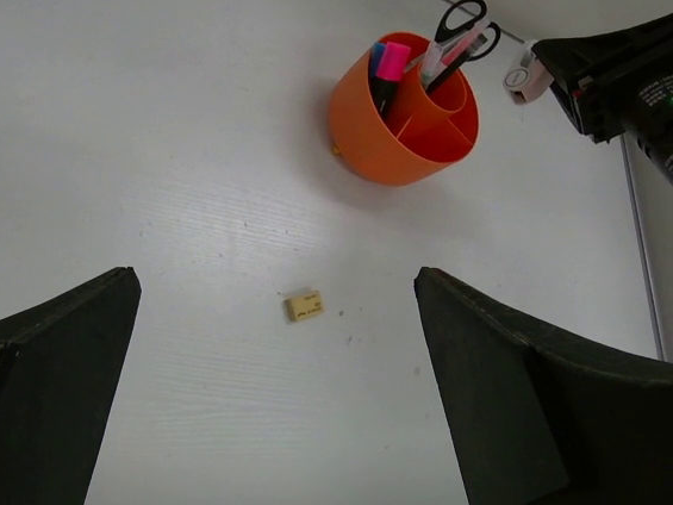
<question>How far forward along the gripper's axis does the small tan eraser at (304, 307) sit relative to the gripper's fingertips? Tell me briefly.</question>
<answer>13.5 centimetres in the pointing direction.</answer>
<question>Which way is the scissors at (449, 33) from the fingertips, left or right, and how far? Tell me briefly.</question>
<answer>For the scissors at (449, 33): 17.1 centimetres right.</answer>
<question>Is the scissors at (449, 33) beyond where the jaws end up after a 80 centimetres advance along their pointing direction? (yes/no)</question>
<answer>No.</answer>
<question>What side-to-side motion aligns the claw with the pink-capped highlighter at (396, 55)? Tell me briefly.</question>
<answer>About 10.1 centimetres right.</answer>
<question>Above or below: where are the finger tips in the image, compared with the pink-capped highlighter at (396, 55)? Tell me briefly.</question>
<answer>The finger tips appear below the pink-capped highlighter at (396, 55) in the image.</answer>
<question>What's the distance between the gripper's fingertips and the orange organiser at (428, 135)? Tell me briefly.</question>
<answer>Around 39.3 centimetres to the orange organiser at (428, 135).</answer>
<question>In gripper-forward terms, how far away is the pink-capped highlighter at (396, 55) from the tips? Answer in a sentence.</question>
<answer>That'd be 31.5 centimetres.</answer>
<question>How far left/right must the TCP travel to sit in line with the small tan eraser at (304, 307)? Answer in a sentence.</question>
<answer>It's 1.5 centimetres right.</answer>
